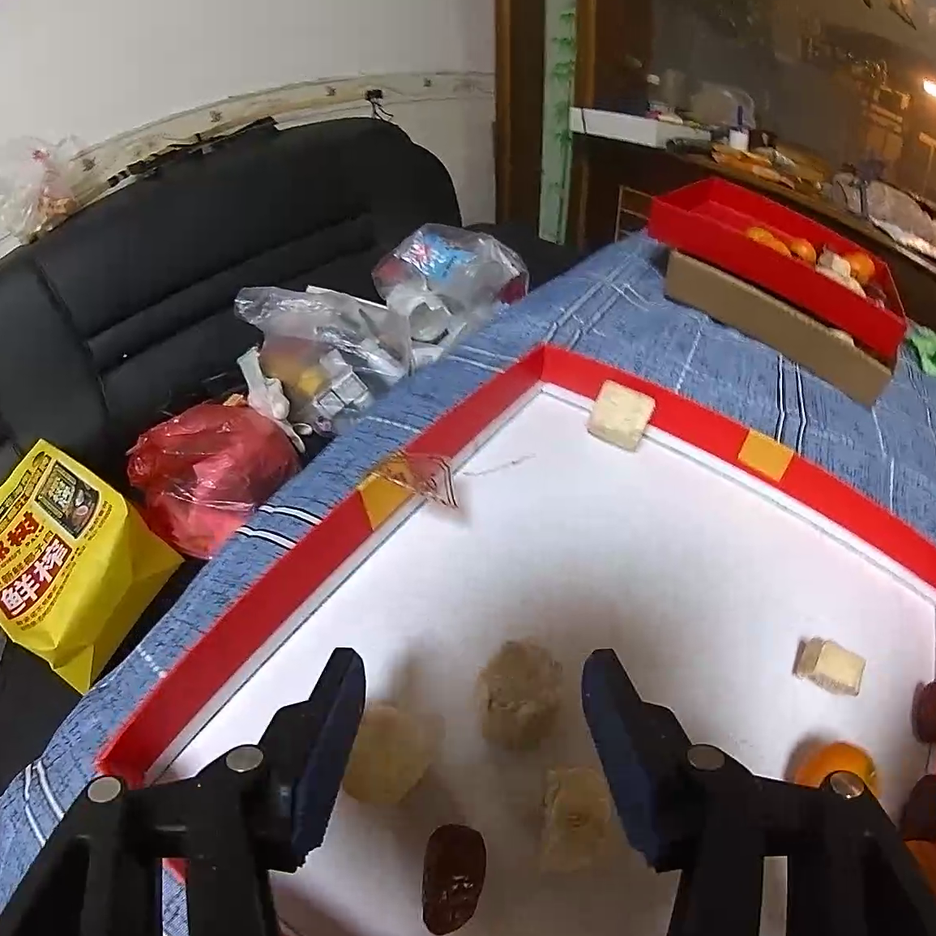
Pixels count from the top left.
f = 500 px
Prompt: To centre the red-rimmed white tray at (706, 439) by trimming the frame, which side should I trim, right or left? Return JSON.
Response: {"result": "left"}

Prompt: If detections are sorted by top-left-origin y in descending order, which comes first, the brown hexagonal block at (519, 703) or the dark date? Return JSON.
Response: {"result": "the dark date"}

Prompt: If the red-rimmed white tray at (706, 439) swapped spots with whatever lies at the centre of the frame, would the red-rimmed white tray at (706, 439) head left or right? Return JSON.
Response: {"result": "left"}

